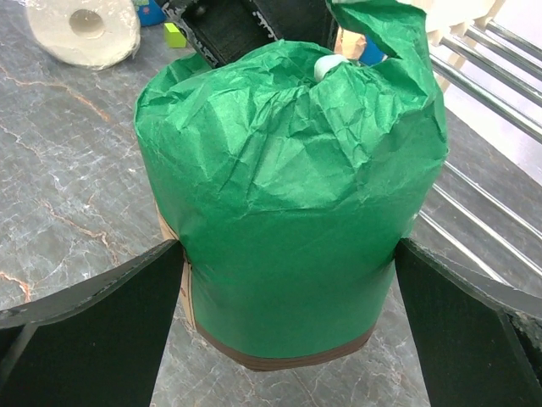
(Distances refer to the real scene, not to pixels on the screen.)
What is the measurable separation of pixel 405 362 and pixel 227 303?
24.5 centimetres

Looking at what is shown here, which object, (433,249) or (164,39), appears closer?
(433,249)

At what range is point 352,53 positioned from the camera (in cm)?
47.0

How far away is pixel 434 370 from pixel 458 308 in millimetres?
28

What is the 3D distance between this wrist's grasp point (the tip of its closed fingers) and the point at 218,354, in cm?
17.0

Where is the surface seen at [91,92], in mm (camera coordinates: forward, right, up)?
(436, -208, 128)

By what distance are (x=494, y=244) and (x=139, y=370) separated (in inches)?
17.79

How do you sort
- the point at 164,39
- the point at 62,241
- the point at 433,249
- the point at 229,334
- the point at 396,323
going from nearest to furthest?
the point at 229,334
the point at 62,241
the point at 396,323
the point at 433,249
the point at 164,39

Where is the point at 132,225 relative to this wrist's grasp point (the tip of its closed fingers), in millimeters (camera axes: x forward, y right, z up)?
(186, -131, -3)

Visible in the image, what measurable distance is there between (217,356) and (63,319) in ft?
0.737

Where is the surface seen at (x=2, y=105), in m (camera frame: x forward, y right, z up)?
(0.392, -0.276, 0.101)

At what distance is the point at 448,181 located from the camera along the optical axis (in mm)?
493

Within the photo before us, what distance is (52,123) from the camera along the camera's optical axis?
15.44 inches

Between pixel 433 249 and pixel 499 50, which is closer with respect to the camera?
pixel 499 50

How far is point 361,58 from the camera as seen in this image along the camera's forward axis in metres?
0.510

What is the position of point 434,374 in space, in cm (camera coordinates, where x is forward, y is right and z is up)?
(10.7, 5.0, -5.2)

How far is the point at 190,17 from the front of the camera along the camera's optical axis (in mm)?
125

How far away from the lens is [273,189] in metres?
0.096

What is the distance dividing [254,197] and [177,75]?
0.068 metres

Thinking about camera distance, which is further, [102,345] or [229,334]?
[229,334]

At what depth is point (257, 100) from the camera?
0.324 feet

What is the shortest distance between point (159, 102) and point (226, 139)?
0.129 feet

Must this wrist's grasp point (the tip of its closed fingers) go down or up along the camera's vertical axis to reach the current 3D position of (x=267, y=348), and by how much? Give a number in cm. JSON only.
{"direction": "down", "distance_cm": 3.9}

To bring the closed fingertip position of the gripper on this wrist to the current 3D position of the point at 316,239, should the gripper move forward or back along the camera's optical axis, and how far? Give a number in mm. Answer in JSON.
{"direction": "back", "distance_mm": 45}

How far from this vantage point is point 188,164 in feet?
0.336

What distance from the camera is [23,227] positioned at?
1.021 ft

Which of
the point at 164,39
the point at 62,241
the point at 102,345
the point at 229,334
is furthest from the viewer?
the point at 164,39
